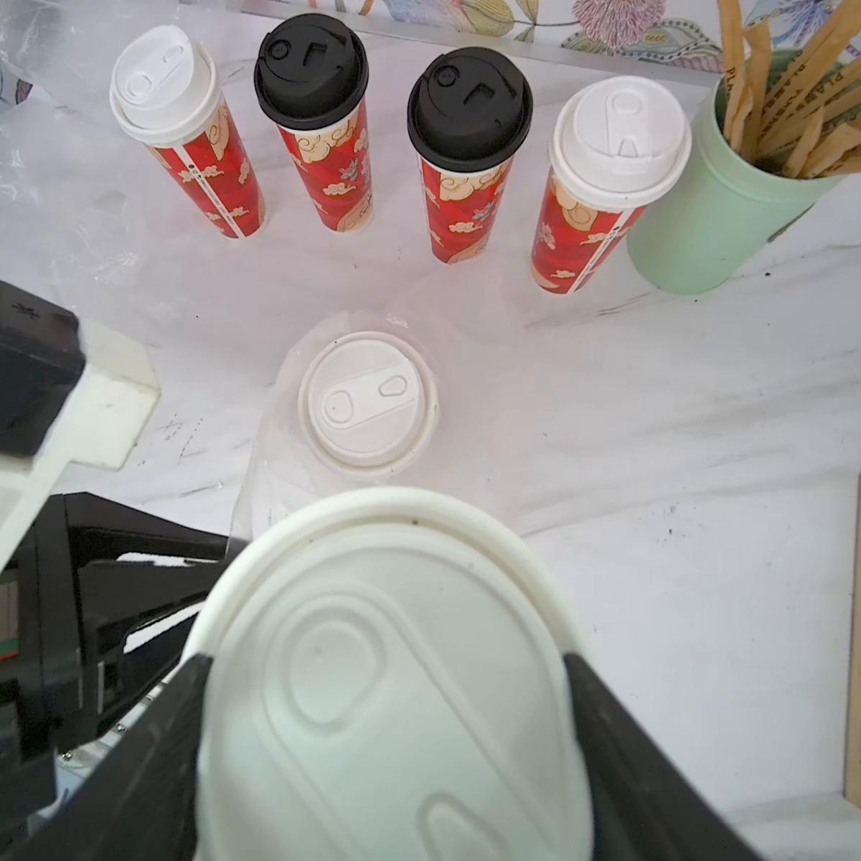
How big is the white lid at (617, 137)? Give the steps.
True size ≈ 8.4 cm
Endpoints: (594, 83), (645, 203)
Size in pixels = √((645 - 594)² + (203 - 83)²) = 130 px
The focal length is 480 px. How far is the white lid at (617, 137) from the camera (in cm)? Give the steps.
Distance from the camera = focal length · true size / size in pixels = 480 · 8.4 / 130 = 31.0 cm
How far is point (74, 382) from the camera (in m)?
0.118
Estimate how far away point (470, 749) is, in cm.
8.4
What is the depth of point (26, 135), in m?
0.607
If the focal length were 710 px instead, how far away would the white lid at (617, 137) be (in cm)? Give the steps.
Distance from the camera = focal length · true size / size in pixels = 710 · 8.4 / 130 = 45.9 cm
